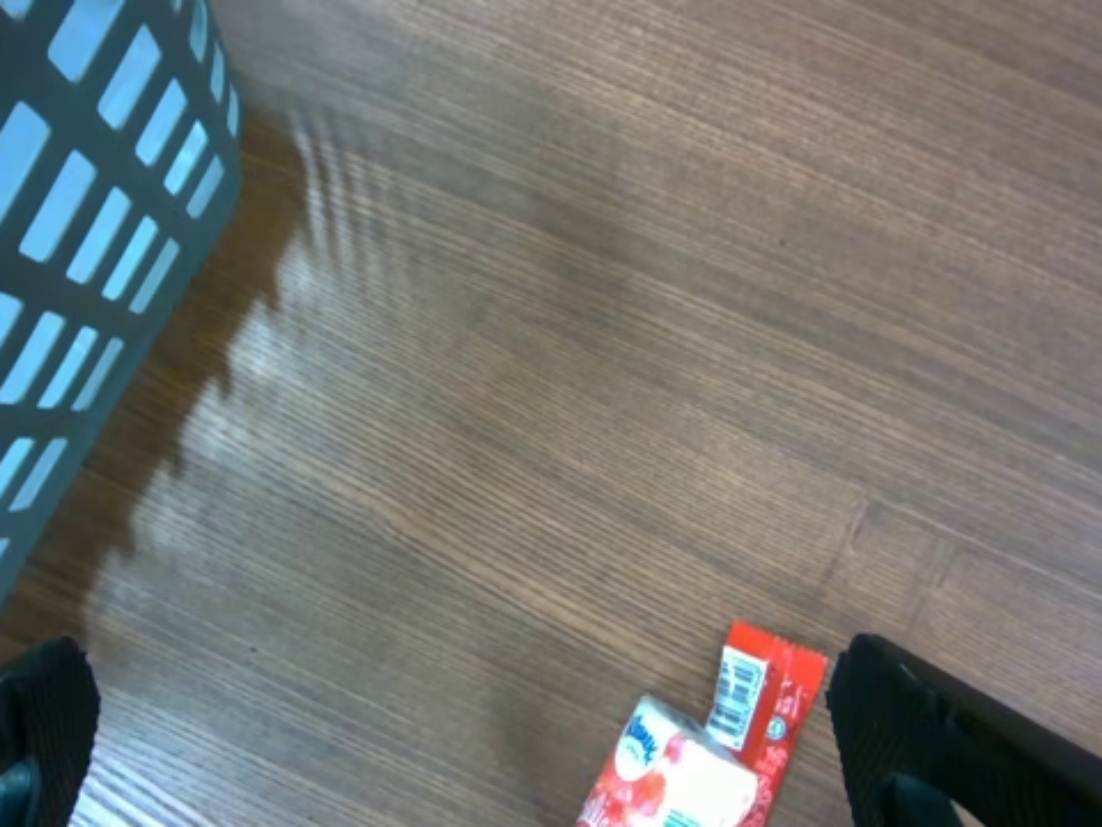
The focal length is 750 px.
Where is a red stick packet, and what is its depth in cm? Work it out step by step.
Pixel: (770, 685)
Opposite edges: (712, 712), (793, 745)
Span in pixels = sqrt((793 - 712)^2 + (745 - 712)^2) = 87 px
Real span ≈ 3.1 cm
Depth = focal length * real span / span in pixels = 750 * 3.1 / 87 = 26.7 cm
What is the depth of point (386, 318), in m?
0.292
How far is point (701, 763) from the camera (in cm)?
22.2
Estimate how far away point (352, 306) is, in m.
0.292
